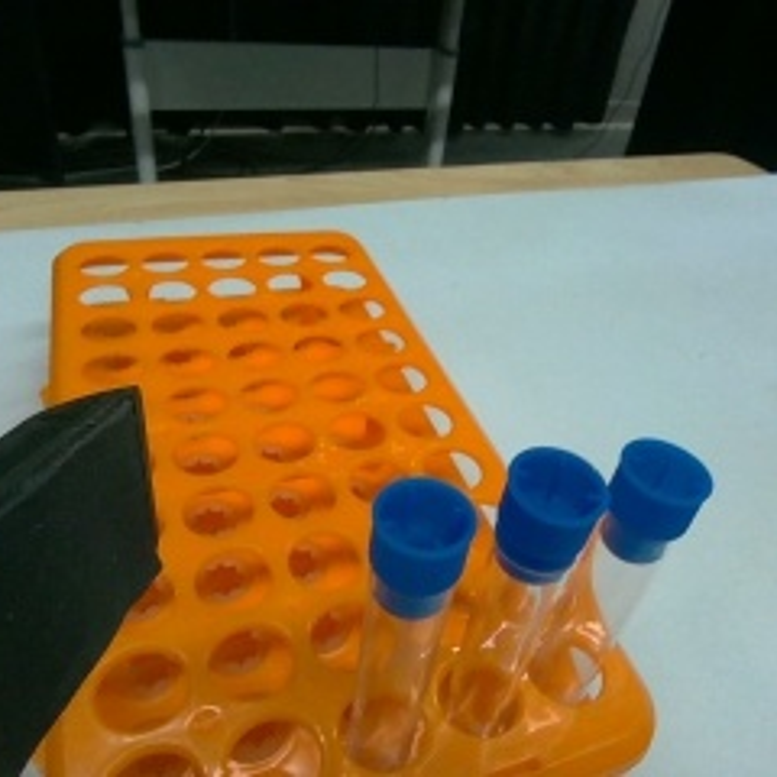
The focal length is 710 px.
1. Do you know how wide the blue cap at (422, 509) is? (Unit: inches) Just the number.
0.6
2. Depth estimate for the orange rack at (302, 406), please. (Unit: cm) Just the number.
22.4
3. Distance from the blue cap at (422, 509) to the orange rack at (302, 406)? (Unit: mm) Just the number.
120
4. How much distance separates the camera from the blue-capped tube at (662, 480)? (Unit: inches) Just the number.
4.9
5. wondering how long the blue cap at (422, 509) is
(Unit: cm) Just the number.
2.2
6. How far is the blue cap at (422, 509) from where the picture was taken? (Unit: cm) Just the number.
11.1
